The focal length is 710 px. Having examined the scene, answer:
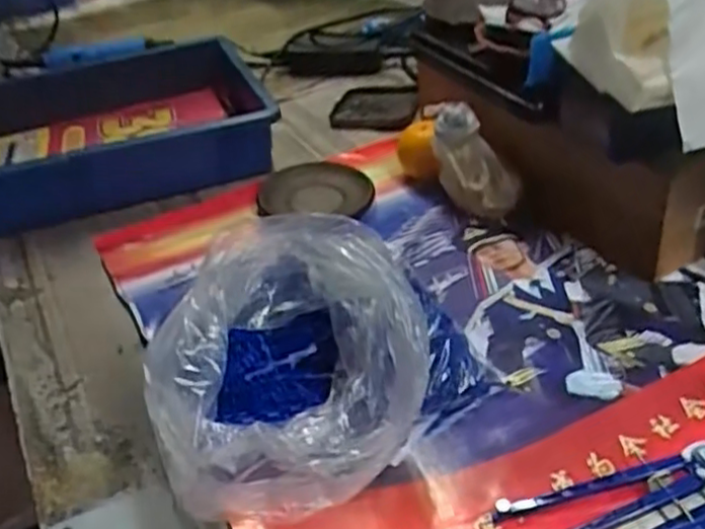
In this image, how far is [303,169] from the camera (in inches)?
29.49

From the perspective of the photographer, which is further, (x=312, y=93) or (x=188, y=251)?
(x=312, y=93)

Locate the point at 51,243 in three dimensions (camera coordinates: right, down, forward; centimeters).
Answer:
(-30.5, -2.1, 71.8)

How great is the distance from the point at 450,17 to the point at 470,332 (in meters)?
0.302

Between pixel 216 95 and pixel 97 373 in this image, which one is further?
pixel 216 95

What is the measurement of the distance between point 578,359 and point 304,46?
2.214 feet

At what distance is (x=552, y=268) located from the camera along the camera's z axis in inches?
23.36

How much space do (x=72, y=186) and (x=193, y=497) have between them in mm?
430

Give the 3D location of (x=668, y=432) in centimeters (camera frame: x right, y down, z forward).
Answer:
(19.8, 10.5, 44.6)

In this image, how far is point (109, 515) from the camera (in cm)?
42.6

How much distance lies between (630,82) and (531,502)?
266 mm

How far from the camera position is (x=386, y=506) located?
0.422 meters

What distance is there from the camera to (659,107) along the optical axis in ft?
1.504

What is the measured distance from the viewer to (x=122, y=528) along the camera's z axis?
16.47 inches

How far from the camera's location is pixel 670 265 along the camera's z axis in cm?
56.3

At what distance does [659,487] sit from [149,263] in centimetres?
46.7

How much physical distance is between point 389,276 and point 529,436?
14.8 centimetres

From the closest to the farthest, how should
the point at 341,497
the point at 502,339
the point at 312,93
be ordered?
the point at 341,497 → the point at 502,339 → the point at 312,93

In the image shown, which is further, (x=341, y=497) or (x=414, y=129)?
(x=414, y=129)

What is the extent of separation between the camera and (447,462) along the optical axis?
1.448 ft

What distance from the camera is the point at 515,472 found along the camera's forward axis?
0.430 meters

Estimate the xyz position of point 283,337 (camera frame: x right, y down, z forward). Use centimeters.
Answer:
(-4.9, 5.1, 49.7)

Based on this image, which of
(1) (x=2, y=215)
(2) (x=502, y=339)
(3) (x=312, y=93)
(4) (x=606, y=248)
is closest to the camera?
(2) (x=502, y=339)
